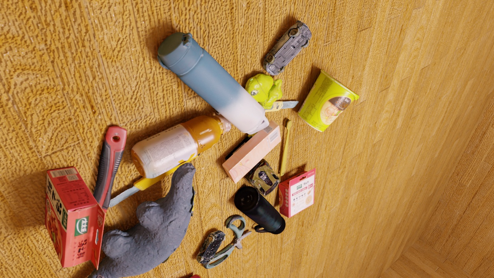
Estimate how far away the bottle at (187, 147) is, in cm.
64.9
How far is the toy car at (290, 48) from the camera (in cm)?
72.3
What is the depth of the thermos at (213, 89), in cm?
60.6
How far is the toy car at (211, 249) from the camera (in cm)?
92.3
